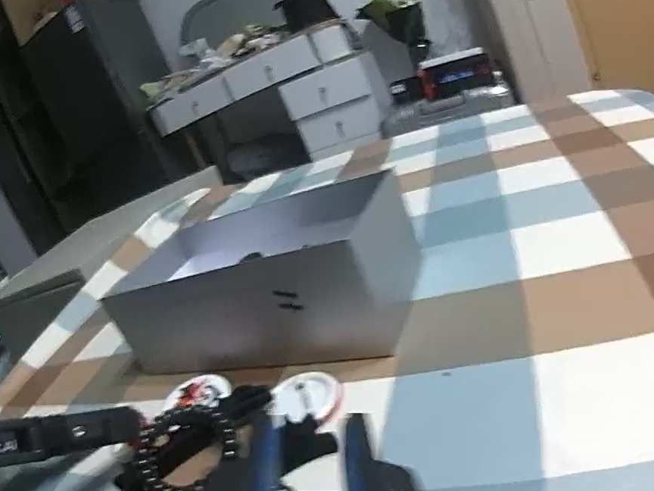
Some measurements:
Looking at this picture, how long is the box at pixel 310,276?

19.4 centimeters.

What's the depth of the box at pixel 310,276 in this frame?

21.3 centimeters.

